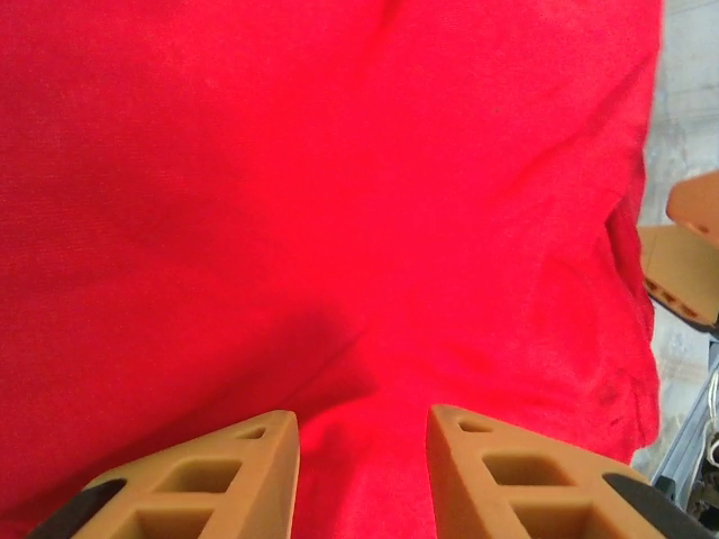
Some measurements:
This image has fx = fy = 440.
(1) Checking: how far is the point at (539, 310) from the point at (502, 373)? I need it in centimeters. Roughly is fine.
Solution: Straight line: 3 centimeters.
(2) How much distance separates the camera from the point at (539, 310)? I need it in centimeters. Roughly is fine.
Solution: 16 centimeters or so.
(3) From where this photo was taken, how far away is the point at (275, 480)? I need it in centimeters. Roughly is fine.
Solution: Estimated at 7 centimeters.
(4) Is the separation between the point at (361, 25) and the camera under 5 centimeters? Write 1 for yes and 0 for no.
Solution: 0
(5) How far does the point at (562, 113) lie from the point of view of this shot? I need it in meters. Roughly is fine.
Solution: That's 0.15 meters.
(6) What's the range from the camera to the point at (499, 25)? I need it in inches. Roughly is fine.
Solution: Roughly 5 inches.
